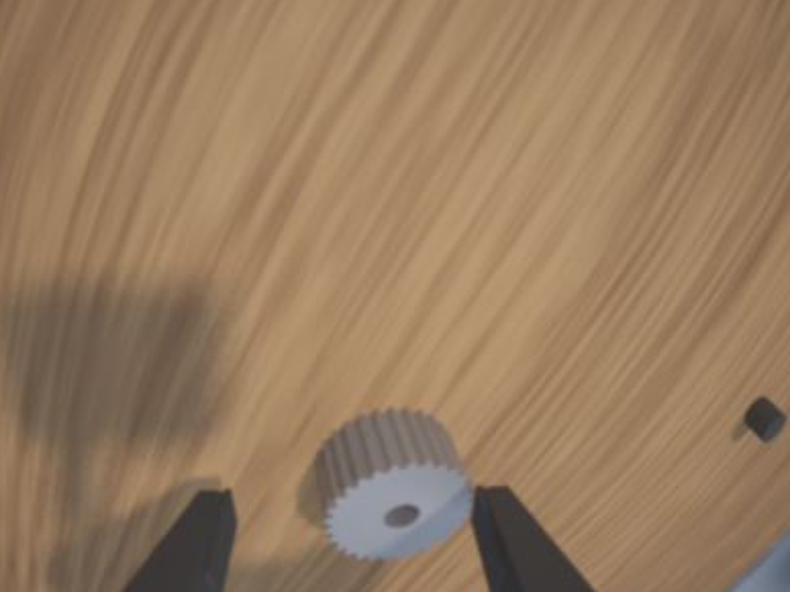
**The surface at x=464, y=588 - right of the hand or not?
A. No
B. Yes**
B.

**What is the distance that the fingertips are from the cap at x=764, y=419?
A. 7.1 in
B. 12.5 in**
A.

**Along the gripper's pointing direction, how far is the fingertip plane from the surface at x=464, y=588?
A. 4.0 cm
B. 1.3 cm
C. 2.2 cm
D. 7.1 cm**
A.

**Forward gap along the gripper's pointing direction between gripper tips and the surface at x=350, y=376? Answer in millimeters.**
16 mm

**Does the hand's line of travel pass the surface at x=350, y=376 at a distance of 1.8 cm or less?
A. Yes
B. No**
B.

